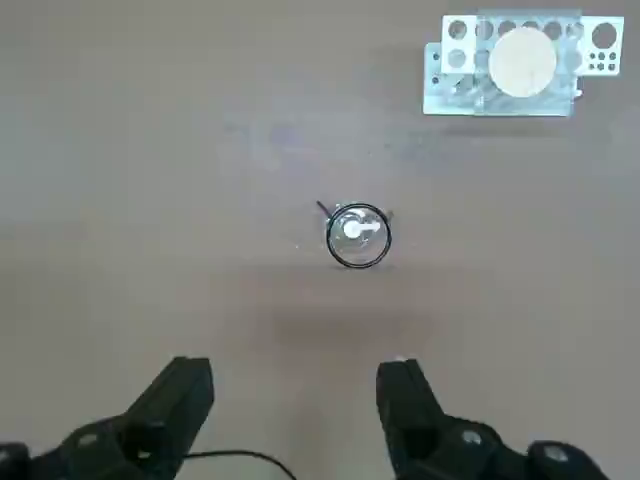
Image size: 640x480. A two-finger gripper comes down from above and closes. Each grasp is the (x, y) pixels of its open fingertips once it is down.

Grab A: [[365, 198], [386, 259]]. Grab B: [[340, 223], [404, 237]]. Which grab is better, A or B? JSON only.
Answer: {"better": "A", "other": "finger_hits_object"}

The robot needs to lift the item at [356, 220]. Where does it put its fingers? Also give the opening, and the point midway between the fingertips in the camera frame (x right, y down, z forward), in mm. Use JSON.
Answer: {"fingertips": [[326, 250], [390, 226]], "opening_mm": 90, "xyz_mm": [46, -8, 508]}

